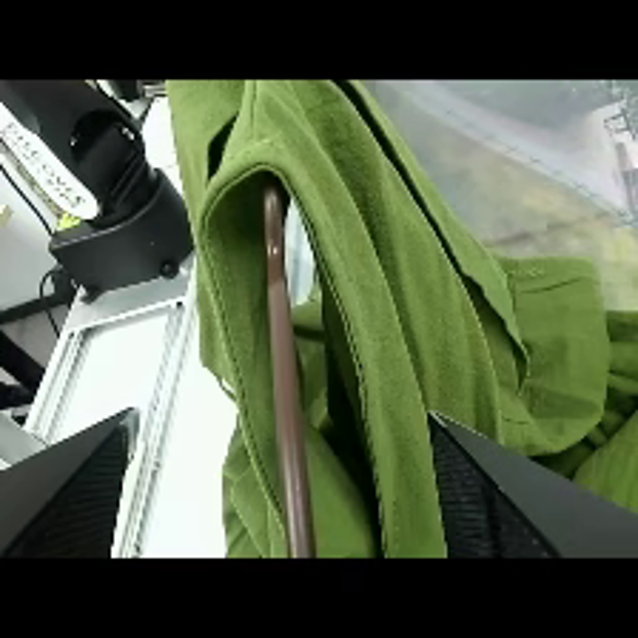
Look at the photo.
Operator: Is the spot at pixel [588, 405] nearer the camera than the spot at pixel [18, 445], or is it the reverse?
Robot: spot at pixel [588, 405]
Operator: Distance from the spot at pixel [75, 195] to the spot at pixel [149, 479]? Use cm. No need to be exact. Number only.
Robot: 28
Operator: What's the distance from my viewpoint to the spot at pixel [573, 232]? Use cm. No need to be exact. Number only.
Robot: 50
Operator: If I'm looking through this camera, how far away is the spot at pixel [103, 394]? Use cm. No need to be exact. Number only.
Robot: 65
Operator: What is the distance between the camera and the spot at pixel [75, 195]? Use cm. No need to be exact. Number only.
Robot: 62
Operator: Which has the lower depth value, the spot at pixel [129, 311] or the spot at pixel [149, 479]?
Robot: spot at pixel [149, 479]
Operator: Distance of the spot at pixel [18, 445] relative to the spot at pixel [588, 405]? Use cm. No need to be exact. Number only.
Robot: 40
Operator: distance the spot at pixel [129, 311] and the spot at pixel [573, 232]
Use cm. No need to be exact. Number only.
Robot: 44
